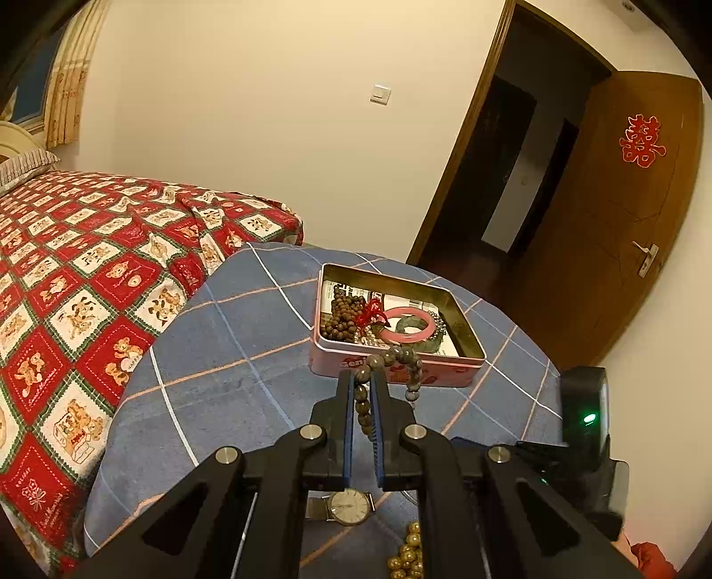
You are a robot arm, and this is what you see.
Prompt: distance from camera to the wristwatch located at [352, 506]? A rough figure will do.
Response: About 16 cm.

Prompt: distance from camera to the open pink tin located at [463, 381]? A rough figure will do.
Response: About 30 cm.

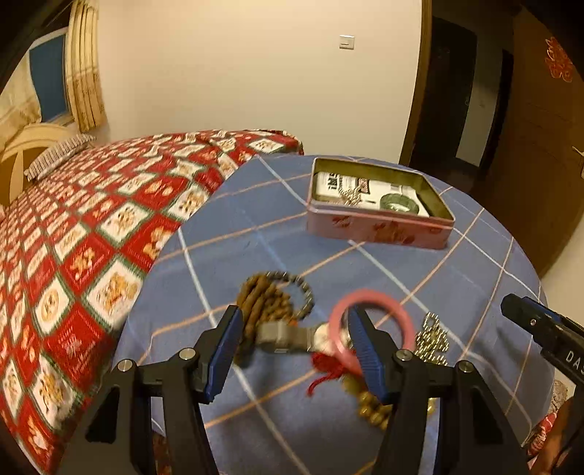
Prompt: distance from camera to the spot at [203, 208]? A rough figure will do.
Response: About 29 cm.

Prompt: distance from camera to the spot at [245, 377]? A rough figure will do.
Response: About 15 cm.

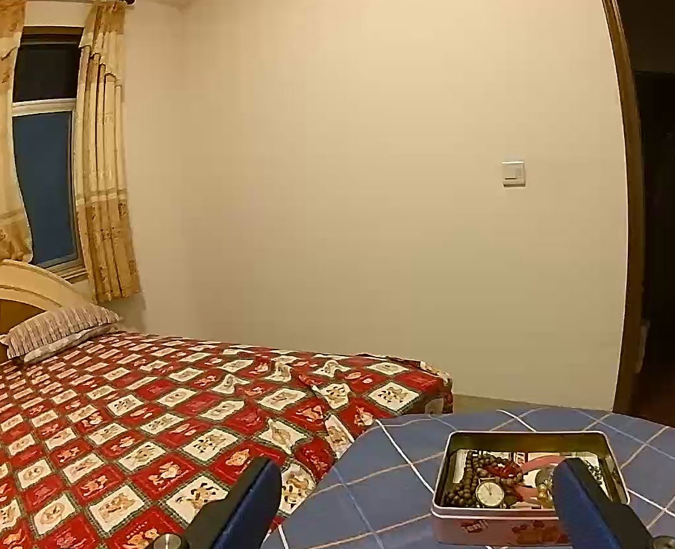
Prompt: distance from camera to the red patterned cover located at [85, 439]? A rough figure will do.
Response: About 64 cm.

Prompt: distance from camera to the open pink tin box located at [500, 532]? A rough figure will do.
Response: About 29 cm.

